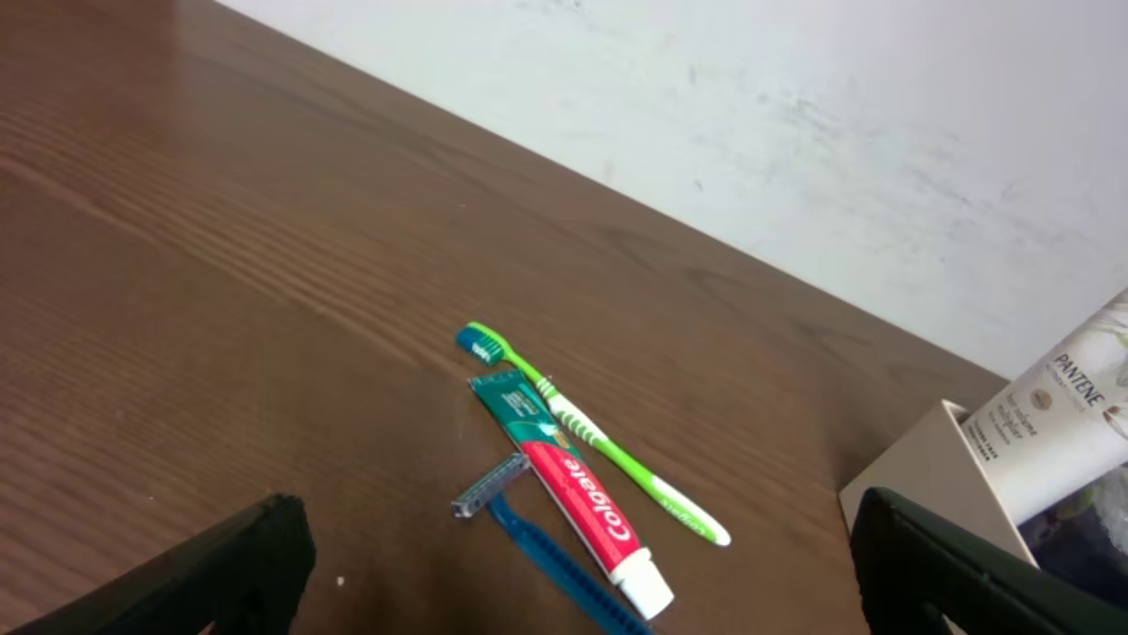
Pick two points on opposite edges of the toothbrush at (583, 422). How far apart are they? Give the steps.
Physical size ≈ 18.4 cm
Endpoints: (465, 328), (730, 541)
Size in pixels = √((730 - 465)² + (541 - 328)²) = 340 px
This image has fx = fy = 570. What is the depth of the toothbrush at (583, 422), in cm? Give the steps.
Distance = focal length · physical size / size in pixels = 570 · 18.4 / 340 = 30.8 cm
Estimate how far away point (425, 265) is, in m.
0.383
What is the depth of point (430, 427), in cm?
28.5
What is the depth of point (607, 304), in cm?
43.0
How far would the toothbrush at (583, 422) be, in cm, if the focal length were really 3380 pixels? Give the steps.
Distance = focal length · physical size / size in pixels = 3380 · 18.4 / 340 = 182.9 cm
